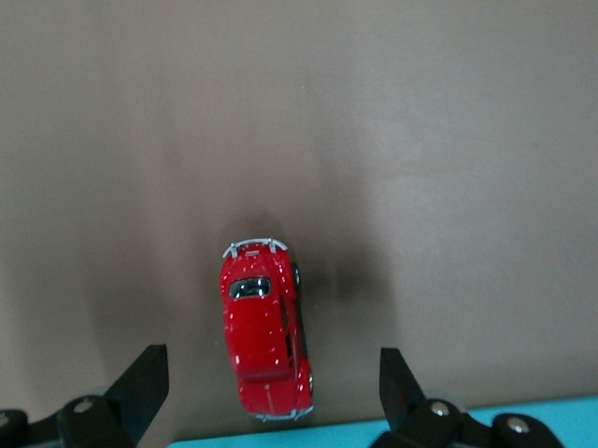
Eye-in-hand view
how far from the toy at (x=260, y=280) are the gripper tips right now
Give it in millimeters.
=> ~48 millimeters.
